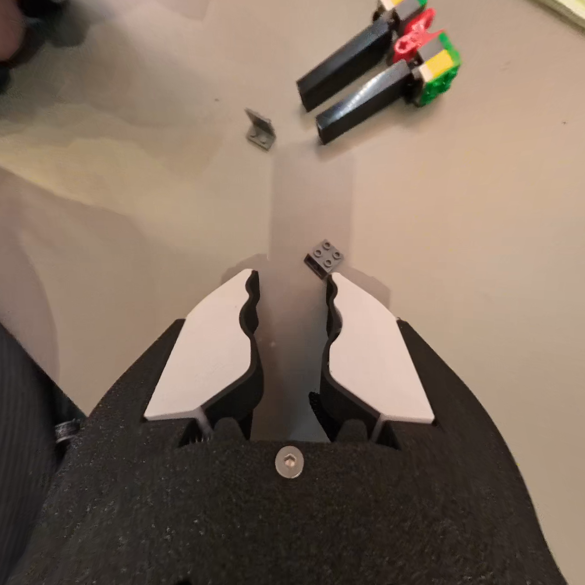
The point at 476,213 is at a depth of 5 in.
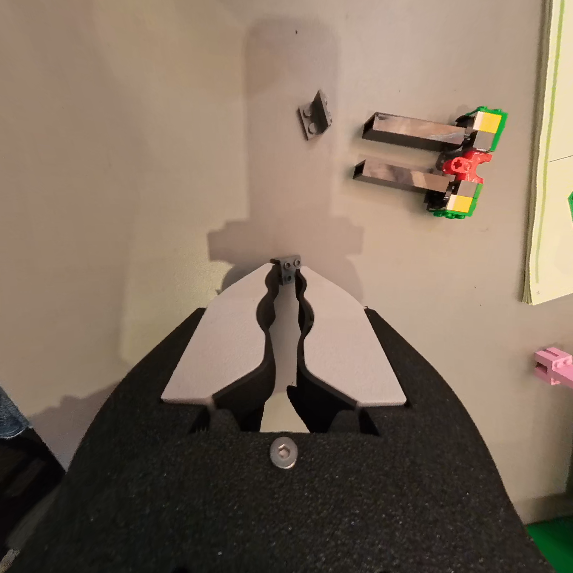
The point at 326,394 is at a depth of 3 in.
